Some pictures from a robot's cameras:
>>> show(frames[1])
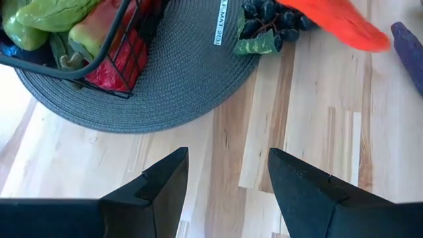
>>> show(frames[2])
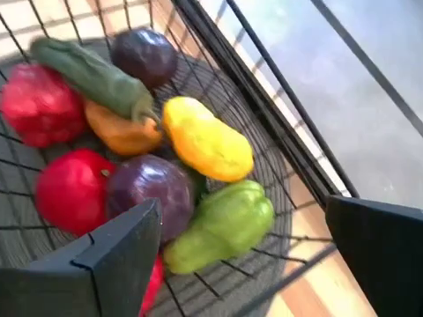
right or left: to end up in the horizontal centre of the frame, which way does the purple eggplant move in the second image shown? right
